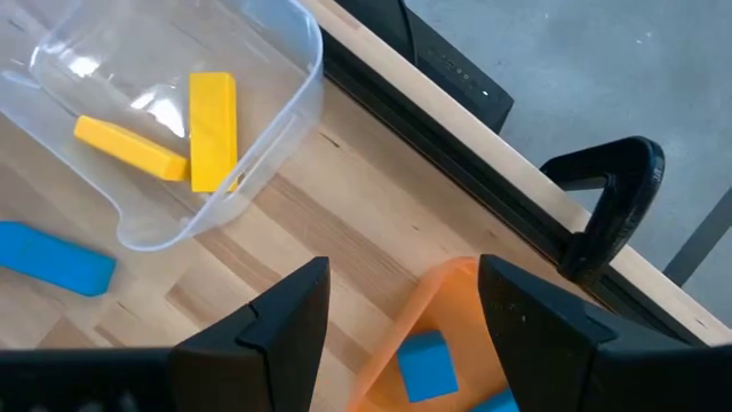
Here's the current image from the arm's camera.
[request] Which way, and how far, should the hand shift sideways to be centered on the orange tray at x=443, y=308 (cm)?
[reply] right: 3.6 centimeters
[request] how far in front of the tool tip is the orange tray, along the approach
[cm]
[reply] about 11.5 centimeters
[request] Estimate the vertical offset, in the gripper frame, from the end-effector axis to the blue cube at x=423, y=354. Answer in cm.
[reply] down: 10.3 centimeters
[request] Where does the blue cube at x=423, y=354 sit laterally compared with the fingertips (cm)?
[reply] right: 1.9 centimeters
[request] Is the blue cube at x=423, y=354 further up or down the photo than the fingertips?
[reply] down
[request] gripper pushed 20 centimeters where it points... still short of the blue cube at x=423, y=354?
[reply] no
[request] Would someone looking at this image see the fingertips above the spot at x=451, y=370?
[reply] yes
